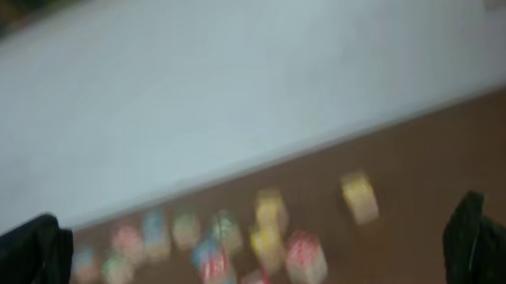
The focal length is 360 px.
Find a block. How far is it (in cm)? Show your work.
Pixel: (307, 268)
Endpoints: (287, 267), (323, 256)
Size in pixels = sqrt((323 - 287)**2 + (267 - 256)**2) = 38 px
Actual size ~ 4.0 cm
Depth = focal length * actual size / size in pixels = 360 * 4.0 / 38 = 37.9 cm
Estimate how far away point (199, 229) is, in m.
0.541
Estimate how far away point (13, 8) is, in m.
0.660
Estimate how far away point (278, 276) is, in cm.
40.3
